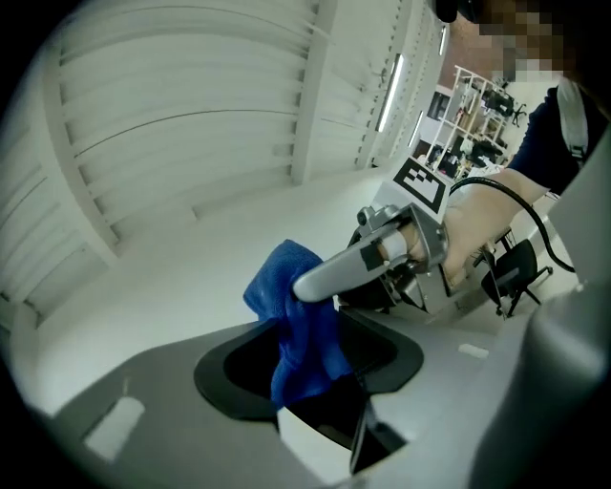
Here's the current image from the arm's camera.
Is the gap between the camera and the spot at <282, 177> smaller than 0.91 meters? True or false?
false
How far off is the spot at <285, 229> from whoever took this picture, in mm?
I'd say 1040 millimeters.
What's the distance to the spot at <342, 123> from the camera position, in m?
It's about 1.597 meters away.
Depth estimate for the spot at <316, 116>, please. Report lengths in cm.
That's 104.8 centimeters.
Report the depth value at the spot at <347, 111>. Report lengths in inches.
Close to 59.1 inches.
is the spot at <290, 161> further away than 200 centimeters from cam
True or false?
false
